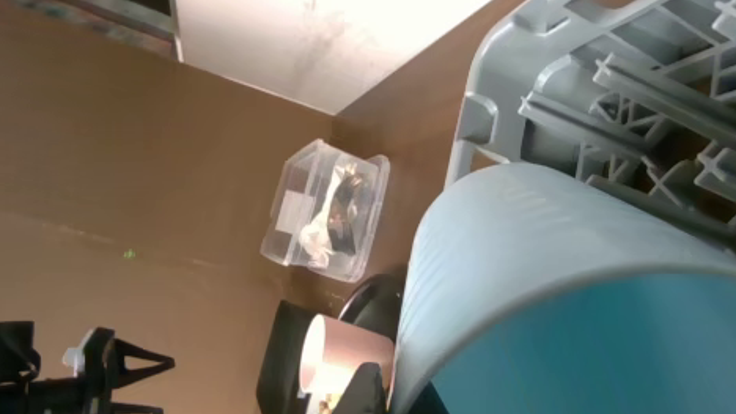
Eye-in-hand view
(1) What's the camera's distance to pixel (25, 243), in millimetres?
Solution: Approximately 1021 mm.
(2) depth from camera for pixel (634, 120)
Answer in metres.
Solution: Approximately 0.279 m.
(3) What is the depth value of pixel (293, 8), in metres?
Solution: Approximately 0.726 m.
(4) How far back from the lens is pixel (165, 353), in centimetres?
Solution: Approximately 109.9 cm.
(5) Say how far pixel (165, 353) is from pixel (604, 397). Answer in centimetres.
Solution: Approximately 111.2 cm.
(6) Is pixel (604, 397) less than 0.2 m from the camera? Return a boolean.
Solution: True
